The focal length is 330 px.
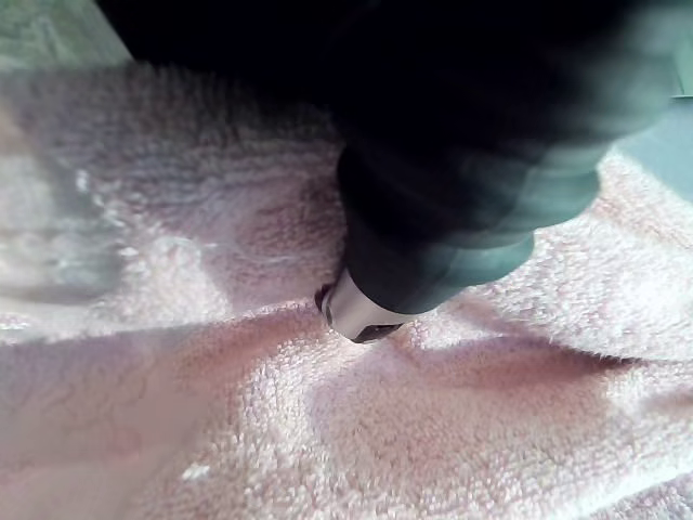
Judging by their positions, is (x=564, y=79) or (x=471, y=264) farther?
(x=471, y=264)

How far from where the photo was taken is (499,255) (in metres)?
0.071

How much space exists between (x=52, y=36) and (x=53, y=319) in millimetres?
82

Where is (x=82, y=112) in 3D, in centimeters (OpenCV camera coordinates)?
(-7.3, -4.2, 8.8)

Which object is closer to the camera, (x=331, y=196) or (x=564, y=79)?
(x=564, y=79)

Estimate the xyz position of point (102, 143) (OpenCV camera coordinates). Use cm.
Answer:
(-6.9, -3.4, 8.9)

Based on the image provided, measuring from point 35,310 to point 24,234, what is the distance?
0.082 feet

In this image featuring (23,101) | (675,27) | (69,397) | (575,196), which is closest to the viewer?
(675,27)

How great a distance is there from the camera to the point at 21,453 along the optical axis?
0.336 feet

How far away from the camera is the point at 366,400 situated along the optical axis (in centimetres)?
10.2

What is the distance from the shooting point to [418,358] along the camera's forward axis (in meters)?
0.106

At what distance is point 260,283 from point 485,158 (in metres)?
0.066

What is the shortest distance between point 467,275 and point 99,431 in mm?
127

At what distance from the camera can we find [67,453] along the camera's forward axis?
107 millimetres

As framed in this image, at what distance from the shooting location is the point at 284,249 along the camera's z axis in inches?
3.50

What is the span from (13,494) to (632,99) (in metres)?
0.180

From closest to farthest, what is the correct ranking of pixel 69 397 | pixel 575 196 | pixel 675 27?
pixel 675 27
pixel 575 196
pixel 69 397

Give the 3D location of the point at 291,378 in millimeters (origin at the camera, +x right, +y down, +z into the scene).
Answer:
(-19, 34, 100)

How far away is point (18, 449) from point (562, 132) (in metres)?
0.167

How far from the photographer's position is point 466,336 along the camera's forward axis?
0.105 m

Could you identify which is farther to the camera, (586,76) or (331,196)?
(331,196)

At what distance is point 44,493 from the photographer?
101 mm

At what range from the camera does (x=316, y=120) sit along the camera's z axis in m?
0.086
